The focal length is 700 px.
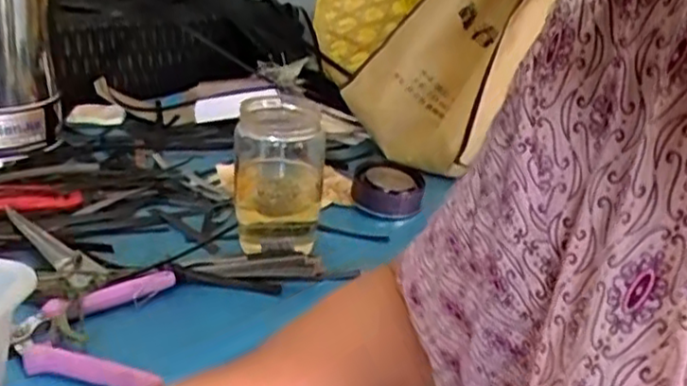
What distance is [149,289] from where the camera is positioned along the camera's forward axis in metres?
0.558

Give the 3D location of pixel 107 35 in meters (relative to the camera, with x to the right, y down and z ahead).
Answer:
(-0.349, -0.233, 1.033)

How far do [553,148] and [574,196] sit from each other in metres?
0.020

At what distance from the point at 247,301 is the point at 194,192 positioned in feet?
0.817

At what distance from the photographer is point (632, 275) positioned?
0.207 m

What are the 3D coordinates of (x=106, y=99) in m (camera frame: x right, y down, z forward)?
(-0.340, -0.134, 1.004)

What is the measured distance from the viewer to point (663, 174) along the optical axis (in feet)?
0.681

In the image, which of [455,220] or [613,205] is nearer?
[613,205]

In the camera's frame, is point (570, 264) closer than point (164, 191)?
Yes

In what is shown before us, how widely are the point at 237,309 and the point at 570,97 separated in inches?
14.68

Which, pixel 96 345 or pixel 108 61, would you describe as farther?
pixel 108 61

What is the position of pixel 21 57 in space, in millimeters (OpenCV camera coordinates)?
(-453, -191, 984)

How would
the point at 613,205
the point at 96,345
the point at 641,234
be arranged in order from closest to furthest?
the point at 641,234, the point at 613,205, the point at 96,345

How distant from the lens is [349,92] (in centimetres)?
93.9

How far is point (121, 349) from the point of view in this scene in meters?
0.493

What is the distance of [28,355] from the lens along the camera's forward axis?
0.463 m

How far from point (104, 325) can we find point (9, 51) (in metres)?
0.573

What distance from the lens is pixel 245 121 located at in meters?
0.592

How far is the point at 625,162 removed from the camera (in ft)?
0.749

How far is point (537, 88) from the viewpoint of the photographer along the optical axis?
0.813ft

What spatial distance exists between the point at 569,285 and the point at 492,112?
624 millimetres

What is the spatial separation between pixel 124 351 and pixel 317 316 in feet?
0.590

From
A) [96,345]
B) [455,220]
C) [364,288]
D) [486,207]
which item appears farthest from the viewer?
[96,345]
